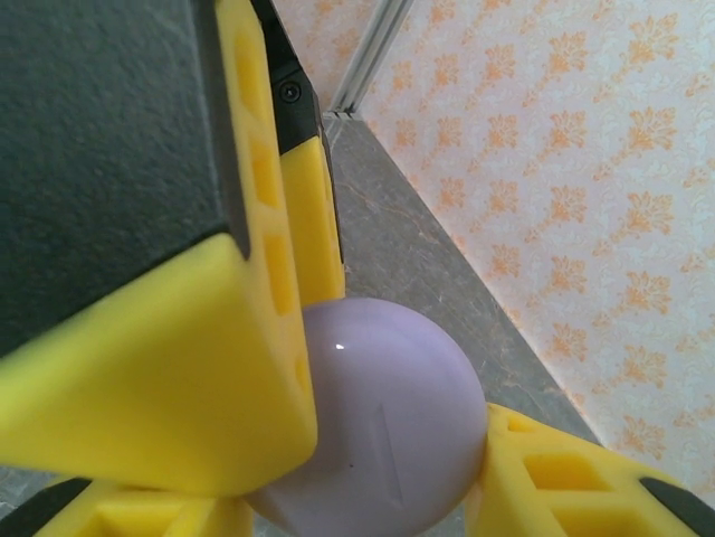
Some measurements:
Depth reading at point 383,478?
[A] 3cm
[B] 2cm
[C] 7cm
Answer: C
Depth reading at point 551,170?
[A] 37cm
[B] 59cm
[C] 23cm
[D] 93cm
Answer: B
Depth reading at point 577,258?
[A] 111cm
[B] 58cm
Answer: B
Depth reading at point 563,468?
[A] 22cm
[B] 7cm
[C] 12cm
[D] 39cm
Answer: B
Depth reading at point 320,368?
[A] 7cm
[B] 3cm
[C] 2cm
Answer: A
